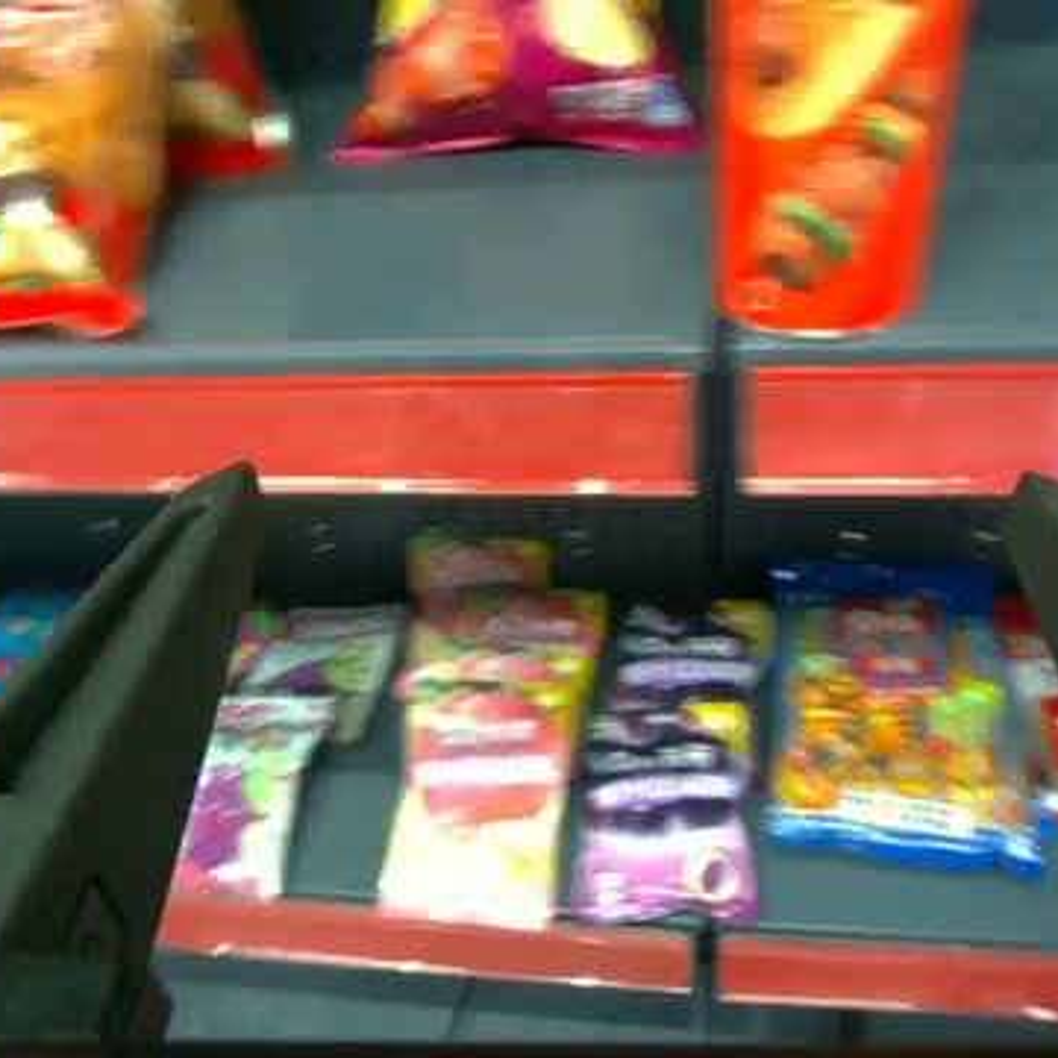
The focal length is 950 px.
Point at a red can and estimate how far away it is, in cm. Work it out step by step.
Pixel: (836, 177)
Opposite edges: (721, 167), (941, 167)
Size in the image = 941 − 721 = 220 px
Real size ≈ 6.3 cm
Distance from the camera = focal length × real size ÷ size in the image = 950 × 6.3 ÷ 220 = 27.2 cm
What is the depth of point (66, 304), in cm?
34.4
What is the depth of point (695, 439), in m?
0.298
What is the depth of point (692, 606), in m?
0.750
